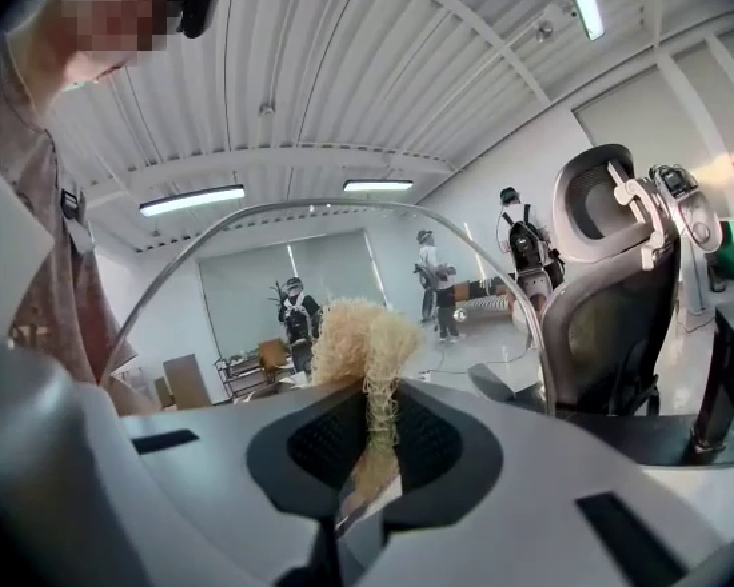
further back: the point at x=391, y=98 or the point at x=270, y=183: The point at x=270, y=183
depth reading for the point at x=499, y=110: 1.75 meters
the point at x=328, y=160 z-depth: 2.14 meters
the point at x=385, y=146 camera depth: 2.33 meters
